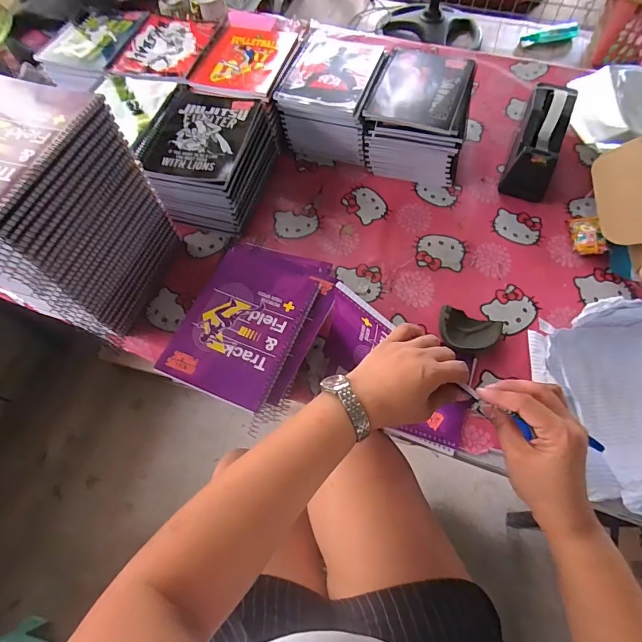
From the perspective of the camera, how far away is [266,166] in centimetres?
72.4

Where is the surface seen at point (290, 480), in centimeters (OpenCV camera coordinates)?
(-2.5, 13.4, 32.5)

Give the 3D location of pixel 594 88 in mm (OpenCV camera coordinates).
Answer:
(538, -458, 765)

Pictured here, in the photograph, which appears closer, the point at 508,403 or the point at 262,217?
the point at 508,403

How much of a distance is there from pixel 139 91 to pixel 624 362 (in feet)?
2.96

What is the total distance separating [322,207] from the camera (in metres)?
0.71

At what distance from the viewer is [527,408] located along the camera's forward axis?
1.158 feet

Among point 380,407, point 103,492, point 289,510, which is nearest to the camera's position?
point 289,510

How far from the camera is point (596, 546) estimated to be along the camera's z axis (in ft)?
1.06

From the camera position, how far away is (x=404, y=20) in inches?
58.75

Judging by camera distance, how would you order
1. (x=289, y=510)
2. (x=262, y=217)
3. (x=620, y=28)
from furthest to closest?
(x=620, y=28), (x=262, y=217), (x=289, y=510)

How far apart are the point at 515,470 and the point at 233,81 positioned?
75.1cm

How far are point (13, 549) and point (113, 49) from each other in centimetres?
132.3

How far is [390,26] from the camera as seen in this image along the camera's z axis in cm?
152.2

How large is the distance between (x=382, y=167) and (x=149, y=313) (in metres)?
0.49

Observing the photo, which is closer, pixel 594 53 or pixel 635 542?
pixel 635 542

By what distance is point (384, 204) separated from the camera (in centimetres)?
71.3

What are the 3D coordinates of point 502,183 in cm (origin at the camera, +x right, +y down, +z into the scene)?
(32.7, -24.8, 70.1)

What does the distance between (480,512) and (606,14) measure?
5.596ft

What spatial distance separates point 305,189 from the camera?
73.2cm

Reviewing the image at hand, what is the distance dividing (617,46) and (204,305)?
1.69 metres

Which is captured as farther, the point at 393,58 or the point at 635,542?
the point at 635,542

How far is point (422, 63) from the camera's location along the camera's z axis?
707mm
